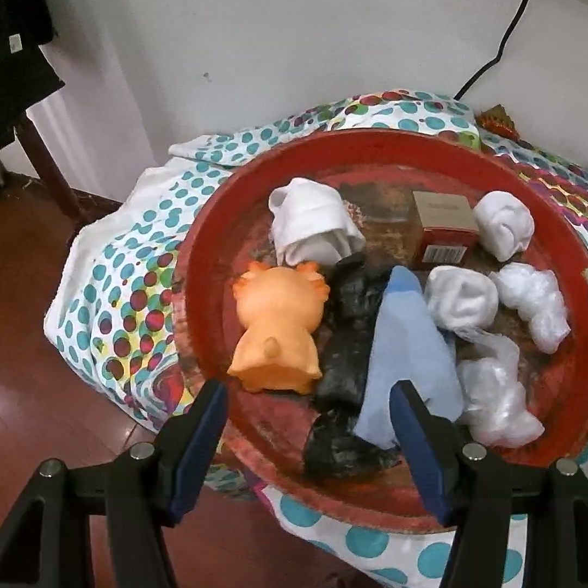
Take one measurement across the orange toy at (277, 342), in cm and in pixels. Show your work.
Actual span: about 7.1 cm
Endpoints: (275, 389), (282, 267)
Span in pixels = sqrt((282 - 275)^2 + (389 - 267)^2) = 122 px
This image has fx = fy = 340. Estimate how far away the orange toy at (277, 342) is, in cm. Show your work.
Depth = focal length * actual span / span in pixels = 340 * 7.1 / 122 = 19.8 cm
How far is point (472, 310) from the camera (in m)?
0.173
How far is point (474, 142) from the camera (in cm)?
32.2
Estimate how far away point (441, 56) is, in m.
0.336
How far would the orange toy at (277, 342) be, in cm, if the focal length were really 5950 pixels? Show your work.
Depth = focal length * actual span / span in pixels = 5950 * 7.1 / 122 = 346.3 cm
